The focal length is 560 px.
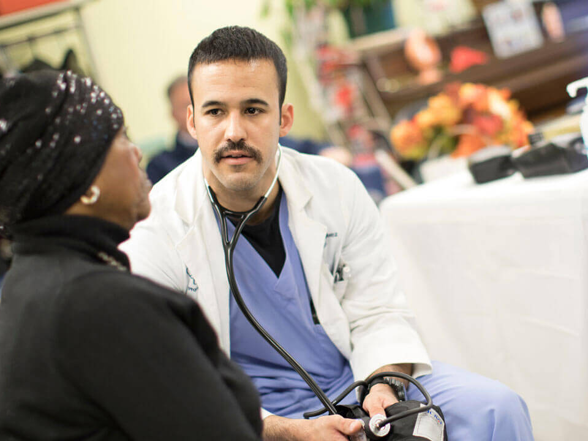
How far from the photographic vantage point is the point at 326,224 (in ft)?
4.27

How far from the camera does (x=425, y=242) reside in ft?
5.55

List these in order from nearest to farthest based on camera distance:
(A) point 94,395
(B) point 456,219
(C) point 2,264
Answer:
(A) point 94,395 → (B) point 456,219 → (C) point 2,264

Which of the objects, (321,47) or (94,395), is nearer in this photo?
(94,395)

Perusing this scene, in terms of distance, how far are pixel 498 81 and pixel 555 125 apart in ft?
7.29

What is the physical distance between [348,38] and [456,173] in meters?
2.60

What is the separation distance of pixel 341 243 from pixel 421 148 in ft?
2.97

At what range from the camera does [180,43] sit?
4097 mm

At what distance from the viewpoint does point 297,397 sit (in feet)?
3.94

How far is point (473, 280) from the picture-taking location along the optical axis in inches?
62.3

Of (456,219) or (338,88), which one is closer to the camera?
(456,219)

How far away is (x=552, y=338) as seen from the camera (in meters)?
1.40

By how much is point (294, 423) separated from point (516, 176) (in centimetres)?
96

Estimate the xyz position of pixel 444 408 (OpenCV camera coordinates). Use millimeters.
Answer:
(299, 372, 1100)

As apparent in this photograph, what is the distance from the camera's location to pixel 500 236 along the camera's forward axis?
4.80 feet

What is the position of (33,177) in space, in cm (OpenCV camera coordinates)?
(-30, -5, 68)

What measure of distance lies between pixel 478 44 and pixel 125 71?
252 centimetres

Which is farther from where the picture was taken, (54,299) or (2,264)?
(2,264)

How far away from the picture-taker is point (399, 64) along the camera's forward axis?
396cm

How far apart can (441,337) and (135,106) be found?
2.99 metres

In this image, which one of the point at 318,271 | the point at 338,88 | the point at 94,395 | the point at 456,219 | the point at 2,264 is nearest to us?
the point at 94,395

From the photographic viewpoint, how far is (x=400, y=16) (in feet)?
15.4

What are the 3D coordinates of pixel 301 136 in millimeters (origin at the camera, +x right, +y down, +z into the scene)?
(59, -673, 4509)
